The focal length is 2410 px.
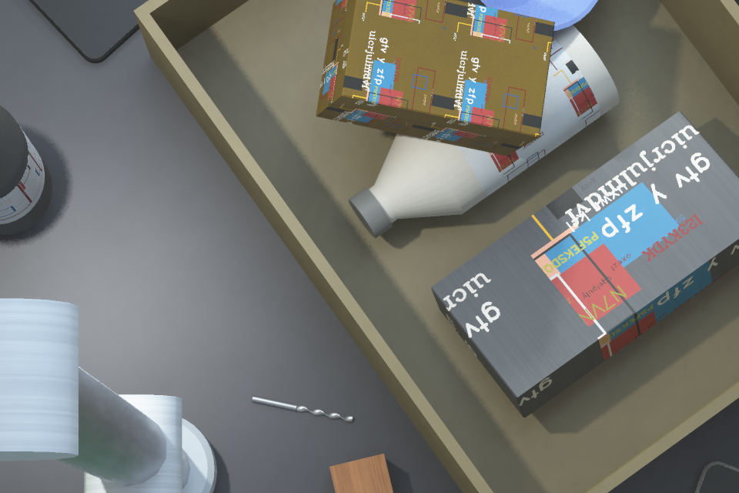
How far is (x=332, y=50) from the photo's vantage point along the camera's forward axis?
57.30 inches

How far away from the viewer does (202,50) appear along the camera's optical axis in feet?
5.153

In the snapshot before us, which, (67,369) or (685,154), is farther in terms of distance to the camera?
(685,154)

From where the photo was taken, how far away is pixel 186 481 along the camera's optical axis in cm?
148.7

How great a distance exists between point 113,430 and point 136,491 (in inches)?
8.24

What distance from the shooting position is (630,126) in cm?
156.4

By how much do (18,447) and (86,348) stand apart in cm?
63.1

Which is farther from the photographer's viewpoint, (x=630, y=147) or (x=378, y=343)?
(x=630, y=147)

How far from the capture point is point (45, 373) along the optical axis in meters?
0.924

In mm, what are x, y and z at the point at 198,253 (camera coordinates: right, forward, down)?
(-110, 1553, 4)

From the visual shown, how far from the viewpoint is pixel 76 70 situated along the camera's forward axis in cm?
157.1

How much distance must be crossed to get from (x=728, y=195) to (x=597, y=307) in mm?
109

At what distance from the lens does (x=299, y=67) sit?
61.78 inches

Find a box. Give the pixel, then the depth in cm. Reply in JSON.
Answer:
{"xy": [597, 264], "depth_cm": 149.8}

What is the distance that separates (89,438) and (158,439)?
0.752 ft

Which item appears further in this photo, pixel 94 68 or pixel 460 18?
pixel 94 68

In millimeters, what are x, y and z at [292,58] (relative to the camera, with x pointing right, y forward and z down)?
(-50, 1570, -122)

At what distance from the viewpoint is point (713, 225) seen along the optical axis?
149.4 cm
